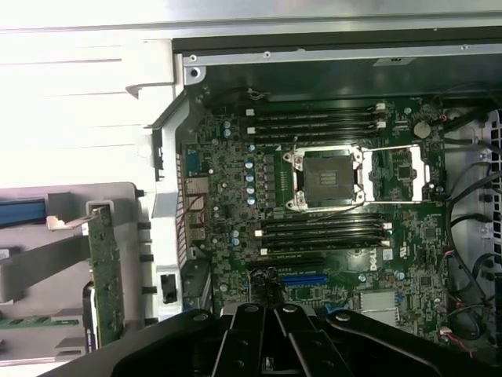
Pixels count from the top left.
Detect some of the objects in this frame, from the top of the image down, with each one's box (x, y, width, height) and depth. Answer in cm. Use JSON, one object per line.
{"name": "green motherboard", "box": [182, 97, 264, 244], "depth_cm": 36.1}
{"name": "black cable", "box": [444, 104, 56, 29], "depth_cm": 36.7}
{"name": "black memory slot", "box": [256, 107, 117, 14], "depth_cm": 35.6}
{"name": "black memory slot", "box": [255, 123, 120, 12], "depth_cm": 35.8}
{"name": "black memory slot", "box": [254, 130, 122, 15], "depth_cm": 35.8}
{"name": "black cable", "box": [444, 138, 58, 18], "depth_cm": 37.7}
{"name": "metal CPU socket", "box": [303, 156, 52, 47], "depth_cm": 36.0}
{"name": "black cable", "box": [446, 171, 56, 131], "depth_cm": 32.8}
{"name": "blue plastic part", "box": [0, 199, 46, 29], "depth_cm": 28.5}
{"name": "black memory slot", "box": [261, 213, 125, 14], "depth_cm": 36.0}
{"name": "black cable", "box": [451, 214, 41, 13], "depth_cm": 38.0}
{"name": "black memory slot", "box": [262, 219, 119, 15], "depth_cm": 36.1}
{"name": "black memory slot", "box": [261, 226, 123, 16], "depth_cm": 36.1}
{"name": "black memory slot", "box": [262, 232, 122, 15], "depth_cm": 36.1}
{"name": "black memory slot", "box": [267, 240, 114, 14], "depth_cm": 35.9}
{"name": "black memory slot", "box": [246, 257, 79, 13], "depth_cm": 36.1}
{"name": "blue plastic part", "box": [282, 274, 46, 13], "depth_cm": 36.3}

